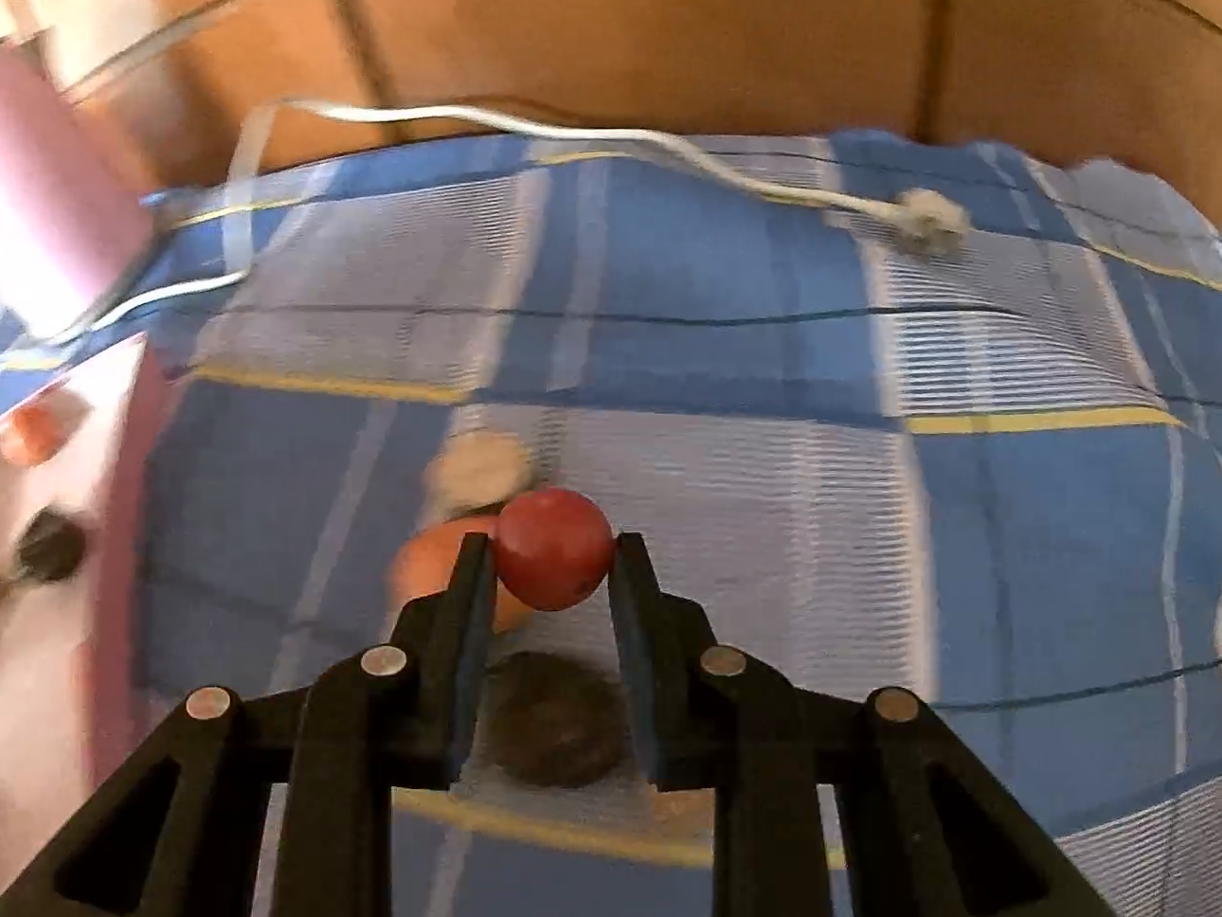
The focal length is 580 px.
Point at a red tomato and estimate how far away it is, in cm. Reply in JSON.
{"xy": [555, 543], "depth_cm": 10.4}
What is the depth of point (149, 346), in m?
0.269
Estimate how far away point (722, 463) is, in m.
0.203
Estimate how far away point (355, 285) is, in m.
0.301
